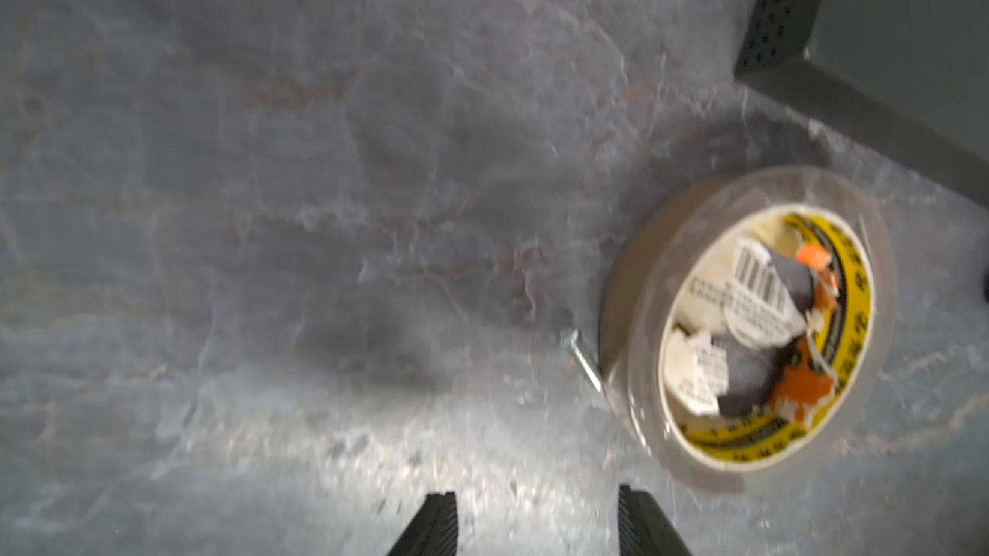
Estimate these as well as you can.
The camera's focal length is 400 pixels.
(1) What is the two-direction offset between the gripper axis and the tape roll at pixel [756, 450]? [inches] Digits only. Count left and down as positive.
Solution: -3.0, 0.8
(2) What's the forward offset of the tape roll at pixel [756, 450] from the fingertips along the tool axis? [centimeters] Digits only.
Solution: 3.8
